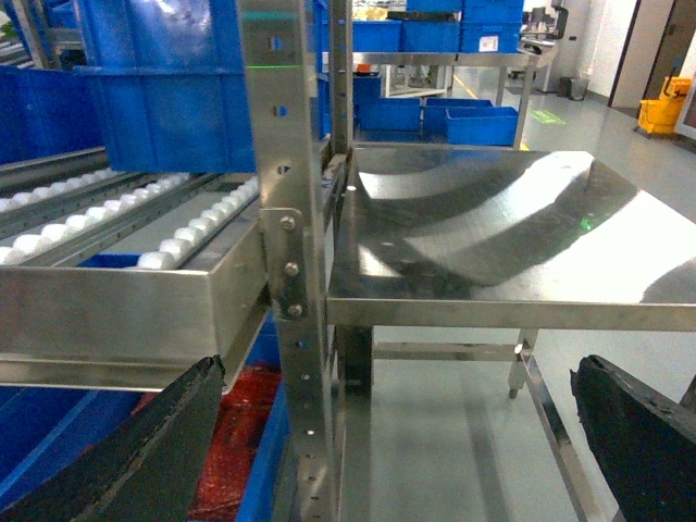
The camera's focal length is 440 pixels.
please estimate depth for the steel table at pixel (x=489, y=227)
26.1 in.
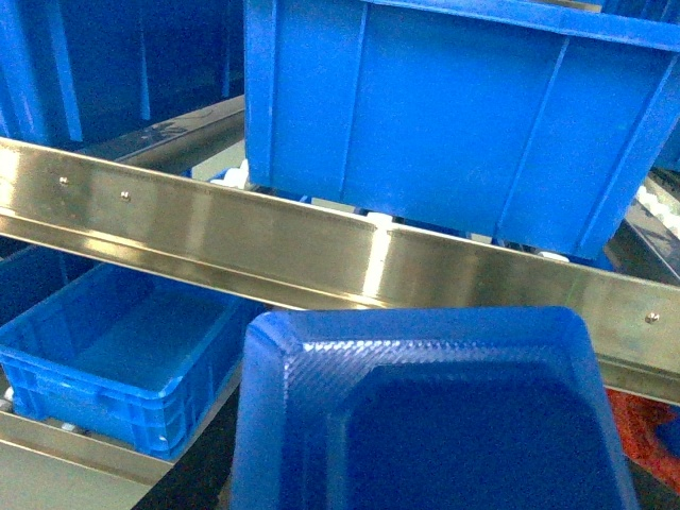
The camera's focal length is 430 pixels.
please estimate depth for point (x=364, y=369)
2.8 in.
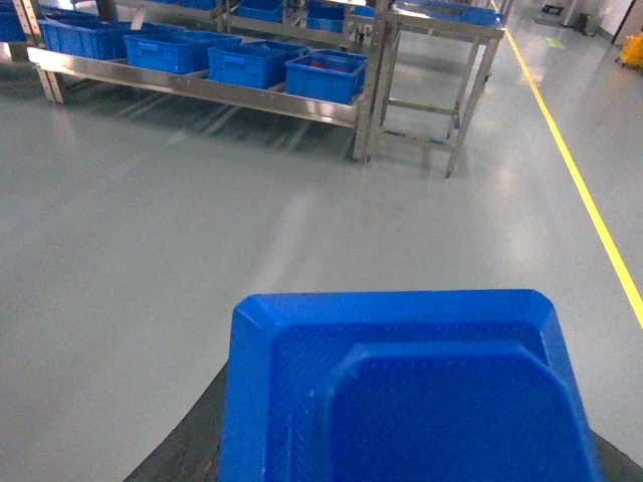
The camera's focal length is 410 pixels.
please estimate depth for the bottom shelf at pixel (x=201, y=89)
84.0 in.
